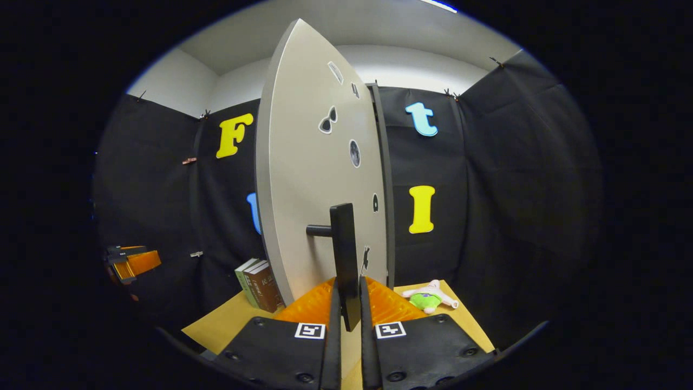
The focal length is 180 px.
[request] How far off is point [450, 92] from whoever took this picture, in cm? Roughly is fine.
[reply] 95 cm
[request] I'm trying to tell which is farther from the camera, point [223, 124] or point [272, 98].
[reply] point [223, 124]
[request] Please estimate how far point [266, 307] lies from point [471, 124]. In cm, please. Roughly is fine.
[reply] 162 cm
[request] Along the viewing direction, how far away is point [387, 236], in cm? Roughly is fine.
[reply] 44 cm
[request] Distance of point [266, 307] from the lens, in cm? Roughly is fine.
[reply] 52 cm
